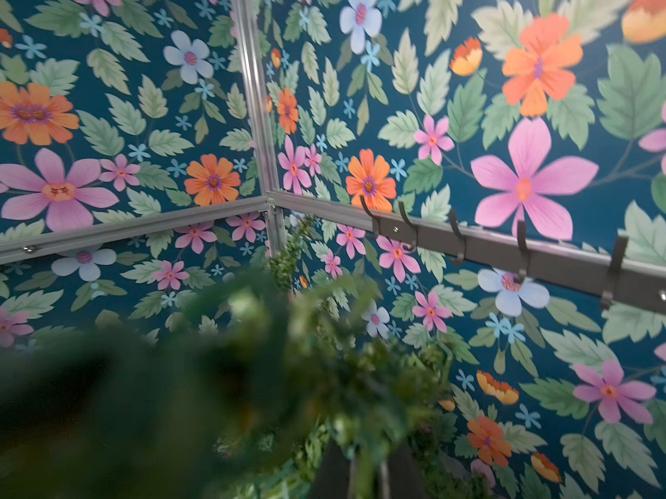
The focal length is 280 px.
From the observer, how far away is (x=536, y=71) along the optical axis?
10.42 inches

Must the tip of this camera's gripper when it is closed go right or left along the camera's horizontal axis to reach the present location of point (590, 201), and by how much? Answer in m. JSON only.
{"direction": "right", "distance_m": 0.255}

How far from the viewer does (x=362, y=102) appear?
453 millimetres

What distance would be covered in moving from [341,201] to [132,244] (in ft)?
1.475

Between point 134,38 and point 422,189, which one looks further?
point 134,38

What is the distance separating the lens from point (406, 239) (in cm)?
41.6

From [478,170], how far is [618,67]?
0.149 meters

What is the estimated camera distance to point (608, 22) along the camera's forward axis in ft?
0.699

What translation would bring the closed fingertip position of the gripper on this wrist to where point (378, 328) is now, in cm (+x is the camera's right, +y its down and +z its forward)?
(9.0, 10.6, 49.3)

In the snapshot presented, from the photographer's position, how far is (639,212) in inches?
9.27

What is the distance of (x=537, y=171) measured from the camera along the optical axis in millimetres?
292

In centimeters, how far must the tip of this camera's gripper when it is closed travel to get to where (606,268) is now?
29.3

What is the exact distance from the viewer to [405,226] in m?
0.411

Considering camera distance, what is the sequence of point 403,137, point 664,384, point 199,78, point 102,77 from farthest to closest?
point 199,78
point 102,77
point 403,137
point 664,384

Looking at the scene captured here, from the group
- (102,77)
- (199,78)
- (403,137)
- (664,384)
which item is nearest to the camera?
(664,384)

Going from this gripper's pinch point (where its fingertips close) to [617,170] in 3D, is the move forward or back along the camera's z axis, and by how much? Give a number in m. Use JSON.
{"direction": "forward", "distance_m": 0.143}

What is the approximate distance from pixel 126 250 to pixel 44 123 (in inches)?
9.24

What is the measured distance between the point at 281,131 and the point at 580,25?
56.2cm

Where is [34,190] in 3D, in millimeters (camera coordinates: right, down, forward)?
(-502, -95, 522)

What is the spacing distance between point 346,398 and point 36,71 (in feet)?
2.297

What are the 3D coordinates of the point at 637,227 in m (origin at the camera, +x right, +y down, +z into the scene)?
(0.292, -0.019, 0.240)

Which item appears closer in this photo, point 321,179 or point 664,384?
point 664,384

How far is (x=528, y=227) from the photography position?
12.40 inches

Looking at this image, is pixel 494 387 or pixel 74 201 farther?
pixel 74 201

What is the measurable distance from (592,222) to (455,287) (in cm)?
19.2

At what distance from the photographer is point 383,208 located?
487 millimetres

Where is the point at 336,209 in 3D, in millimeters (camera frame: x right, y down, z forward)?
(11, -73, 542)
